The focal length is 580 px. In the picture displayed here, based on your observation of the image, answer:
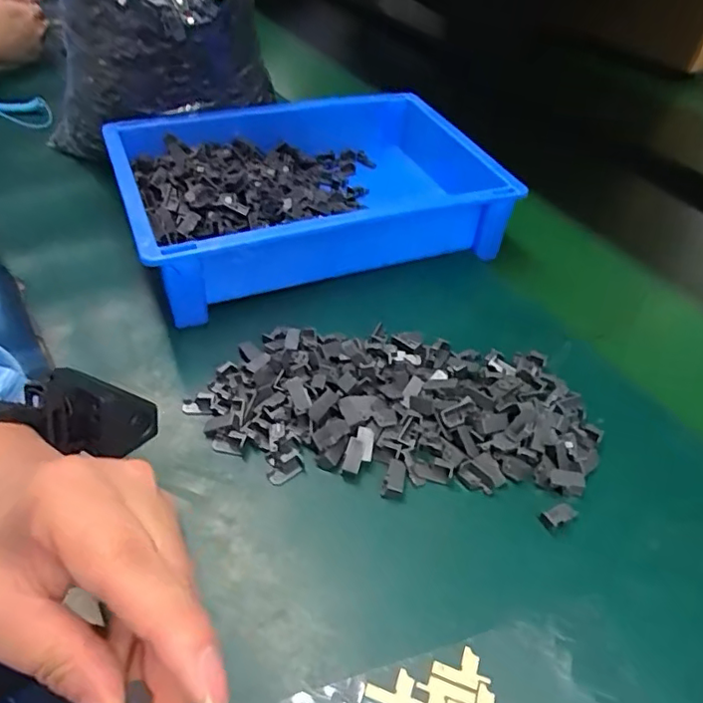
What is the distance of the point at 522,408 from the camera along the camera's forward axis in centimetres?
36.8

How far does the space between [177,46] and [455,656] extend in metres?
0.48

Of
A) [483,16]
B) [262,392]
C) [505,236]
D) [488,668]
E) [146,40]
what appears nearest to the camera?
[488,668]

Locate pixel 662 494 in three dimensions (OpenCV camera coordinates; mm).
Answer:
(187, 86, 349)

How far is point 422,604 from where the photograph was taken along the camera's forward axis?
30.1 cm

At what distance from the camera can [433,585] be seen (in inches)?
12.14

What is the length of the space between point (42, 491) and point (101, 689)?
0.194 ft

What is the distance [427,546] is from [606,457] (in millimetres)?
133

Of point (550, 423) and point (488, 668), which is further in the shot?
point (550, 423)

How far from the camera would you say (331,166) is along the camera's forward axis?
22.88 inches

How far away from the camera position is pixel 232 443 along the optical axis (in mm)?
360

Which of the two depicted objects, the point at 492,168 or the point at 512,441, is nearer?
the point at 512,441

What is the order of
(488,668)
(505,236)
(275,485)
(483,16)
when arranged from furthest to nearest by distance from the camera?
1. (483,16)
2. (505,236)
3. (275,485)
4. (488,668)

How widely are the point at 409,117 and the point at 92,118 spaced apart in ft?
1.01

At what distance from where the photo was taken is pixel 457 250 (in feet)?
1.70

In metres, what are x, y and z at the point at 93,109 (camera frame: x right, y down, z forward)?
(-0.238, -0.223, 0.537)

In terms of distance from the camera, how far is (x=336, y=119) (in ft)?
1.97

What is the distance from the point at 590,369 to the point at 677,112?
0.61 meters

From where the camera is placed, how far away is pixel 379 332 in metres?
0.43

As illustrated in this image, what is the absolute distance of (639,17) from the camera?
1.23 meters

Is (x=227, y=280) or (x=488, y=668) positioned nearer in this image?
(x=488, y=668)

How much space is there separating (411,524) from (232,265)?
217mm

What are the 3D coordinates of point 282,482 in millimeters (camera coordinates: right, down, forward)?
(-41, 78, 348)
